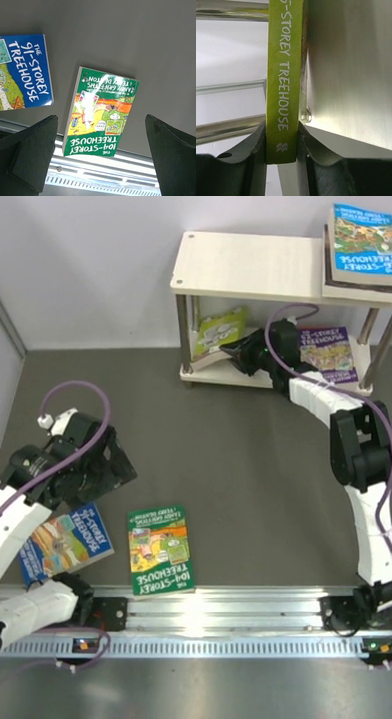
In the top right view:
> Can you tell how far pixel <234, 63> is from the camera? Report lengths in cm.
About 47.2 centimeters.
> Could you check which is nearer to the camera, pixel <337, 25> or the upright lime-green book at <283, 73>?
The upright lime-green book at <283, 73>.
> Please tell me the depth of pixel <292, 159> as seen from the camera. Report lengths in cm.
About 11.2 centimeters.
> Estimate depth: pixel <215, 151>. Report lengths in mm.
About 650 millimeters.
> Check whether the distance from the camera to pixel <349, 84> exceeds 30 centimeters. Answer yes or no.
No.
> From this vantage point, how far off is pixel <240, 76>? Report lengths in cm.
About 62.7 centimeters.
